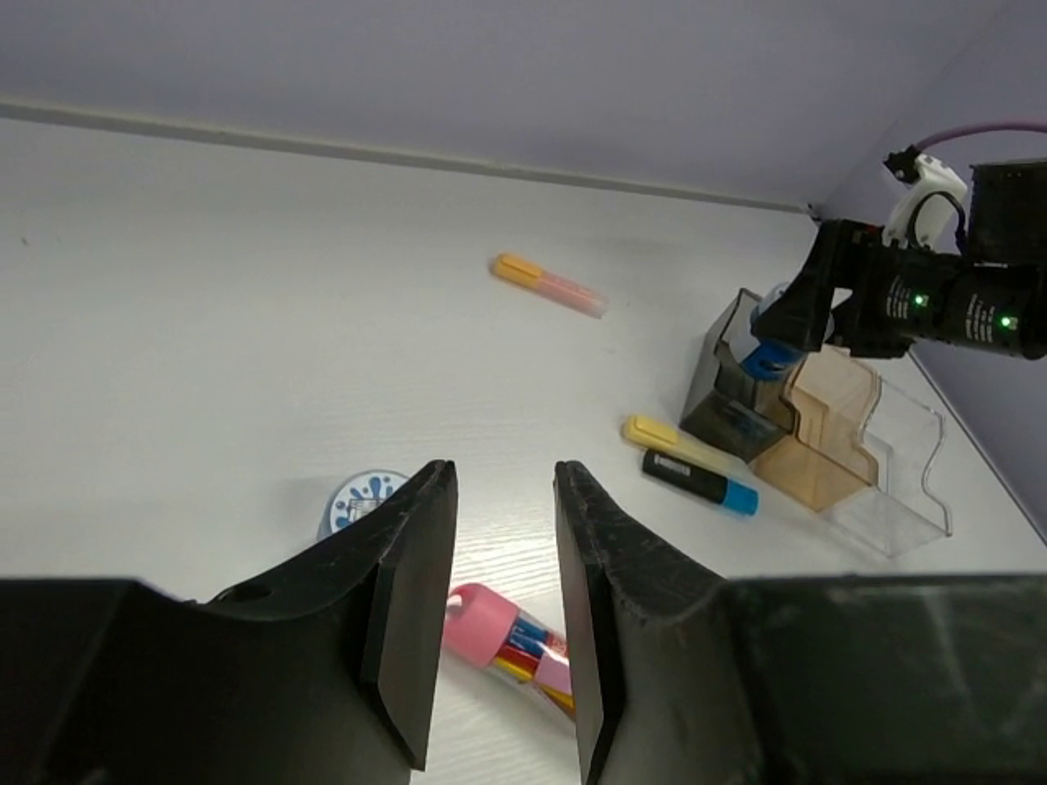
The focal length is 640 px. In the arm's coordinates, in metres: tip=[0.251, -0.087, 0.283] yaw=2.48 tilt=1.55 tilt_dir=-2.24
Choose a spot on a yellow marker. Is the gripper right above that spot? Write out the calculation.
Yellow marker: pixel (645, 432)
Spot straight below the gripper: (344, 716)
Error right in the image ≈ 0.209 m
Error up in the image ≈ 0.234 m
Image right, in the arm's axes = (cos(yaw), sin(yaw)) = (cos(2.48), sin(2.48)) = (-0.789, 0.614)
Image up, in the arm's axes = (-sin(yaw), cos(yaw)) = (-0.614, -0.789)
Move = error right × image right + error up × image up = 0.209 × (-0.789, 0.614) + 0.234 × (-0.614, -0.789) = (-0.309, -0.056) m
Target = tip + move = (0.251, -0.087) + (-0.309, -0.056) = (-0.058, -0.143) m
Length of the move = √((-0.309)² + (-0.056)²) = 0.314 m
Lined up (within 0.02 m)? 0.314 ≥ 0.02, so no
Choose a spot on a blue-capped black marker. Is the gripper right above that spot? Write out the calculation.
Blue-capped black marker: pixel (725, 491)
Spot straight below the gripper: (344, 716)
Error right in the image ≈ 0.280 m
Error up in the image ≈ 0.191 m
Image right, in the arm's axes = (cos(yaw), sin(yaw)) = (cos(2.48), sin(2.48)) = (-0.789, 0.614)
Image up, in the arm's axes = (-sin(yaw), cos(yaw)) = (-0.614, -0.789)
Move = error right × image right + error up × image up = 0.280 × (-0.789, 0.614) + 0.191 × (-0.614, -0.789) = (-0.338, 0.021) m
Target = tip + move = (0.251, -0.087) + (-0.338, 0.021) = (-0.087, -0.066) m
Length of the move = √((-0.338)² + 0.021²) = 0.339 m
Lined up (within 0.02 m)? 0.339 ≥ 0.02, so no
